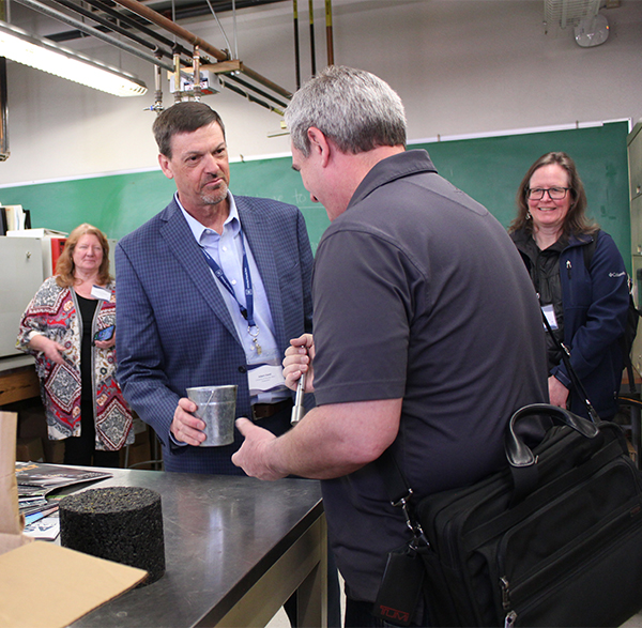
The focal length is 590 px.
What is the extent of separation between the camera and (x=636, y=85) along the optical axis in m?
3.94

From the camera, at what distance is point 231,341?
1.49 metres

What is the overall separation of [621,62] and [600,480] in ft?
13.1

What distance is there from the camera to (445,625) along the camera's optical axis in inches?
30.8

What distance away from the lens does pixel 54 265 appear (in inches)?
148

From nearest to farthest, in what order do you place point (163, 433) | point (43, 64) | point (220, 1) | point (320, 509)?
point (320, 509), point (163, 433), point (43, 64), point (220, 1)

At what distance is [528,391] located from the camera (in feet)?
2.89

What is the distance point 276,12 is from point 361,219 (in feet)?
14.8

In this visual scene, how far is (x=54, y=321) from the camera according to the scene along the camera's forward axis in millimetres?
3215

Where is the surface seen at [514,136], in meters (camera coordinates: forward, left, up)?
(4.14, -1.35, 1.24)

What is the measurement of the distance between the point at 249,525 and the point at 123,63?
202 inches

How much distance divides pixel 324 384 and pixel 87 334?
2.76 meters

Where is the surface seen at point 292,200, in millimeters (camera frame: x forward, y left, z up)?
(4711, 225, 902)

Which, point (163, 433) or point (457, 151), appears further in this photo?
point (457, 151)

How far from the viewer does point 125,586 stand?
63 centimetres

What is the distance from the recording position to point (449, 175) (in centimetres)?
426

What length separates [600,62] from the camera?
4.00 m

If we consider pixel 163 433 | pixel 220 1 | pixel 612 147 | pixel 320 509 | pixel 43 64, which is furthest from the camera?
pixel 220 1

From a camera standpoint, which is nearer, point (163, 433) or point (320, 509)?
point (320, 509)

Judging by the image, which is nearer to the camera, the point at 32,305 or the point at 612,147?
the point at 32,305

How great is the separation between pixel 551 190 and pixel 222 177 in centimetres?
132

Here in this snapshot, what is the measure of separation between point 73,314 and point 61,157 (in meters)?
2.81

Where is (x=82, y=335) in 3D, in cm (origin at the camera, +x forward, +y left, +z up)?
(323, 130, -12)
